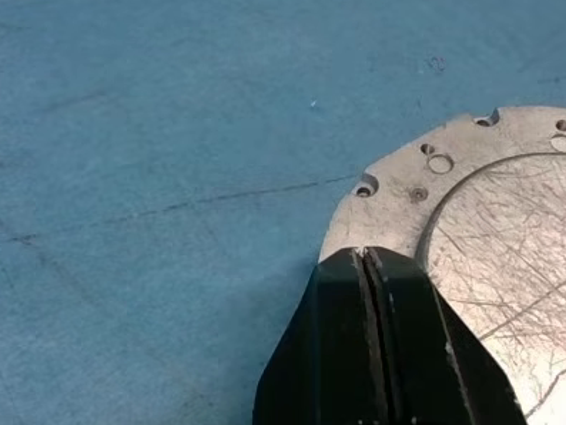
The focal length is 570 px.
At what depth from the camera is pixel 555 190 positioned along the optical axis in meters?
0.11

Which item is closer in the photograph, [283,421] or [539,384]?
[283,421]

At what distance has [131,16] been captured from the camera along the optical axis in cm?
20.2

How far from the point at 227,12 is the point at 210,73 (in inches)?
1.53

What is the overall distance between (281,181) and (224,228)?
0.081 feet

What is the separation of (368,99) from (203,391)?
119mm

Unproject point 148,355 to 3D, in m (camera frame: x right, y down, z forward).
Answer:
(-0.030, 0.032, 0.128)

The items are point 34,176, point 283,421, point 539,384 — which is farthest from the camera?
point 34,176

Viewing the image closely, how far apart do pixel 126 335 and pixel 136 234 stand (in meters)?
0.03

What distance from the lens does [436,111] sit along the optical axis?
20.2cm

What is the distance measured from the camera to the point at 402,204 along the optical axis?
0.11 meters

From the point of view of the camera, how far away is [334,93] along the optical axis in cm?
19.7

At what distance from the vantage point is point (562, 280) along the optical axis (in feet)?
0.33

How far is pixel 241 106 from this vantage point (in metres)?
0.18

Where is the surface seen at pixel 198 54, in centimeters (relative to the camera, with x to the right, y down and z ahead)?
(-2.9, -5.5, 19.5)

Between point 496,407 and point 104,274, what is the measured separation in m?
0.10

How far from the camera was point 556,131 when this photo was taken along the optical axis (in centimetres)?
12.4

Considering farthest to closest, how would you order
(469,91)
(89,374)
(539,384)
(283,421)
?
1. (469,91)
2. (89,374)
3. (539,384)
4. (283,421)

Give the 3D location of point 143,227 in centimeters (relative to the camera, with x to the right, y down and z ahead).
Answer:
(-3.6, 0.4, 14.7)

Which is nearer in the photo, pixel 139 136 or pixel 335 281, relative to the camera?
pixel 335 281

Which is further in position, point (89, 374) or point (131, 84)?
point (131, 84)

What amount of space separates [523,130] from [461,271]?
43 millimetres

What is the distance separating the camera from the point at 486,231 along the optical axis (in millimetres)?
107
